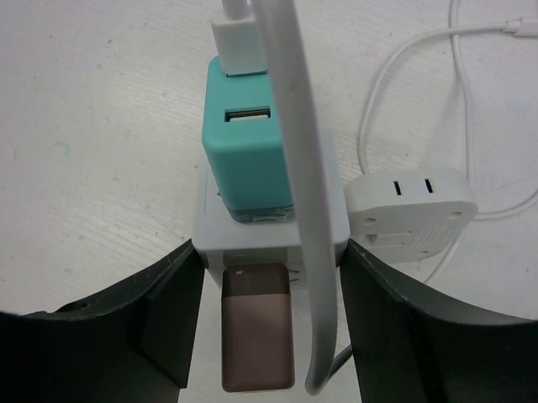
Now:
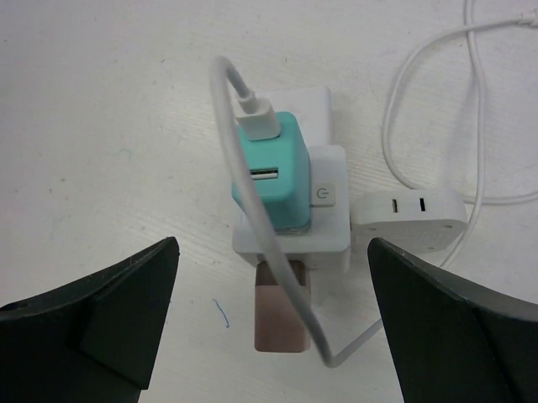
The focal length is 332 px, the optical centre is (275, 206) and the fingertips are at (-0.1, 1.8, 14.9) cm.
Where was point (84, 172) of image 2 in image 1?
[8, 168]
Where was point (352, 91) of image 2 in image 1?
[327, 94]
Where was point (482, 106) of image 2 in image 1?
[469, 117]
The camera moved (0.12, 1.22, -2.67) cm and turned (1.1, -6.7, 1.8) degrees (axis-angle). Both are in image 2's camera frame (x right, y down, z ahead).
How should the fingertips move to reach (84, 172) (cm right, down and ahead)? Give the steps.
Match in image 1: (8, 168)
Lens distortion: small
With the camera's turn undone = (8, 168) rotated by (-1.1, 6.7, -1.8) degrees = (66, 184)
Shift in x = 66 - 84 = -18 px
Pixels from centre = 66 - 275 = -209 px
Depth = (focal length × move right - pixels from centre × move ahead) / shift = (332 × 0.12 - (-209) × (-2.67)) / (-18) = (39.84 - 558.03) / (-18) = -518.19 / (-18) = 28.8 cm
Right of the camera ≈ -16.8 cm
Down from the camera ≈ -3.0 cm
Offset = (right, down, depth) - fingertips = (-16.8, -3.0, 28.8) - (-0.1, 1.8, 14.9) = (-16.7, -4.8, 13.9) cm
Between the fingers? no
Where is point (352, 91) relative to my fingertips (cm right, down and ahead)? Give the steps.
Match in image 1: (327, 94)
Lens distortion: small
With the camera's turn undone = (327, 94) rotated by (-1.1, 6.7, -1.8) degrees = (364, 96)
Shift in x = 364 - 352 = 12 px
Pixels from centre = 364 - 275 = 89 px
Depth = (focal length × move right - pixels from centre × move ahead) / shift = (332 × 0.12 - 89 × (-2.67)) / 12 = (39.84 - (-237.63)) / 12 = 277.47 / 12 = 23.1 cm
Right of the camera = (x - centre x) × depth / focal length = (352 - 275) × 23.1 / 332 = 5.4 cm
Down from the camera = (y - centre y) × depth / focal length = (91 - 206) × 23.1 / 332 = -8.0 cm
Offset = (right, down, depth) - fingertips = (5.4, -8.0, 23.1) - (-0.1, 1.8, 14.9) = (5.5, -9.8, 8.2) cm
Between the fingers? no
